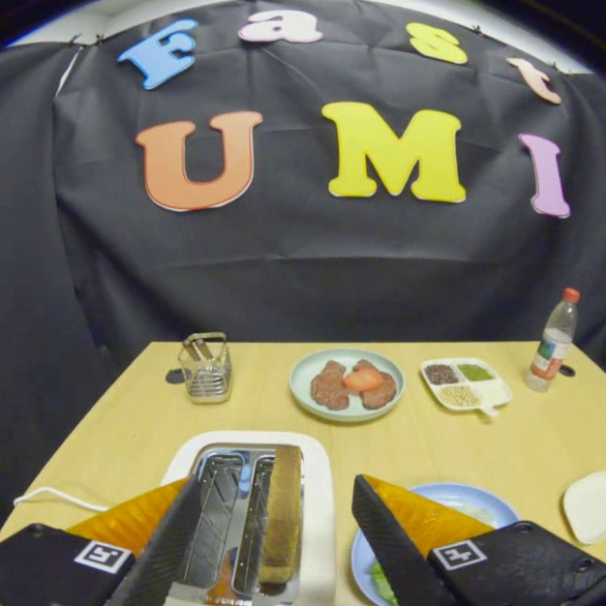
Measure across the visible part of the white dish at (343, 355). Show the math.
Real size ~ 20.4 cm
Edge pixels: (289, 384), (404, 384)
Apparent size = 404 - 289 = 115 px
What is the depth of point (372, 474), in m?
0.370
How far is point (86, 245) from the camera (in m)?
0.672
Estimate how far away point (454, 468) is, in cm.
35.8
